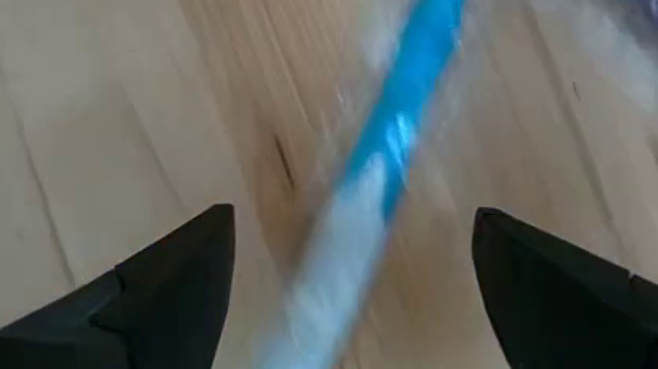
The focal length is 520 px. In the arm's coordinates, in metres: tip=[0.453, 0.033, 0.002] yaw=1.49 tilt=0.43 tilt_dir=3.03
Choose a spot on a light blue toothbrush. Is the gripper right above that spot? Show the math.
Light blue toothbrush: at (411, 89)
Where the gripper would land: (354, 224)
Offset right in the picture ≈ 0.014 m
Offset up in the picture ≈ 0.030 m
Picture right, in the arm's axes = (cos(yaw), sin(yaw)) = (cos(1.49), sin(1.49)) = (0.081, 0.997)
Picture up, in the arm's axes = (-sin(yaw), cos(yaw)) = (-0.997, 0.081)
Move = offset right * picture right + offset up * picture up = 0.014 * (0.081, 0.997) + 0.030 * (-0.997, 0.081) = (-0.029, 0.016) m
New position = tip + move = (0.453, 0.033) + (-0.029, 0.016) = (0.424, 0.049) m
Length of the move = sqrt((-0.029)^2 + 0.016^2) = 0.033 m
Lined up (within 0.02 m)? 0.033 >= 0.02, so no
